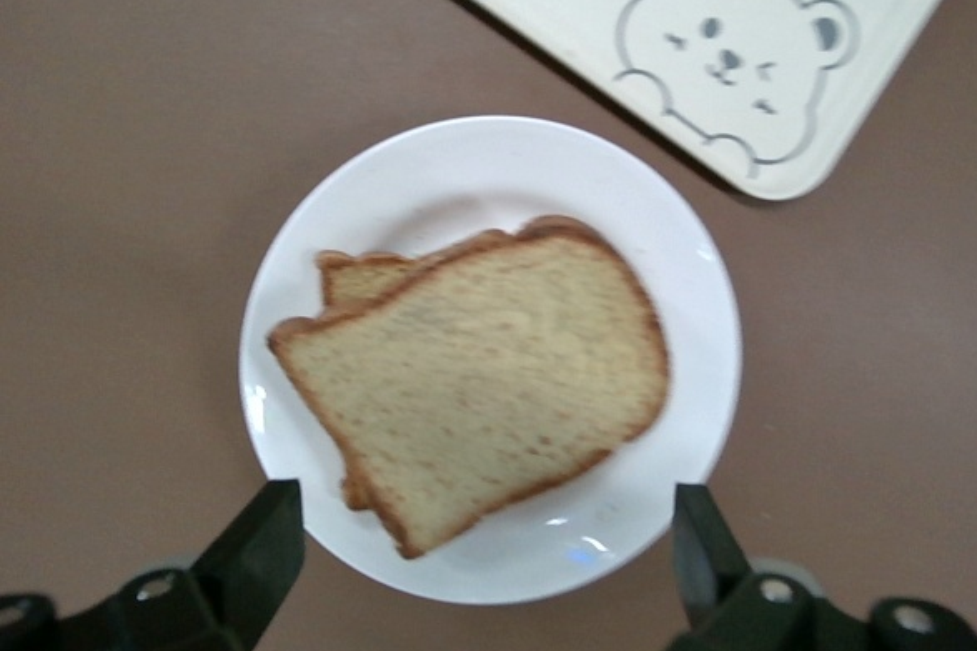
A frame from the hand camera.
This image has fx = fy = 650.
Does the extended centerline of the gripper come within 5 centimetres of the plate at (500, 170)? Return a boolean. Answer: False
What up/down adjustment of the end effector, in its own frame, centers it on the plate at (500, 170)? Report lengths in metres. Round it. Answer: You'd move 0.09 metres up.
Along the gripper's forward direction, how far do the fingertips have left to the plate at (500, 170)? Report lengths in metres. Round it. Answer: 0.14 metres ahead.
